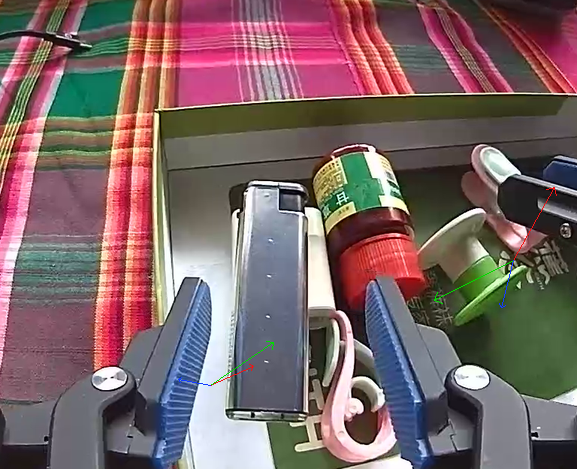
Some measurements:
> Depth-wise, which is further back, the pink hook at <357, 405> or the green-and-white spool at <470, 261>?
The green-and-white spool.
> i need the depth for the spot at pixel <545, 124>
About 21.7 cm.
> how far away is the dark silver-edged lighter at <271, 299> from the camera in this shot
About 13.7 cm.
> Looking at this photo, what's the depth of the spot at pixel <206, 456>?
About 13.5 cm.
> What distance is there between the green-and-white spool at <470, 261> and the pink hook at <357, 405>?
About 6.5 cm.
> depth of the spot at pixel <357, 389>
About 14.0 cm.
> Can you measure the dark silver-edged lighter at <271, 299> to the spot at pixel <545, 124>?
About 18.1 cm.
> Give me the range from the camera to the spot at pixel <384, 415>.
About 13.5 cm.
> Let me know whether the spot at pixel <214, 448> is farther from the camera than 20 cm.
Nope.
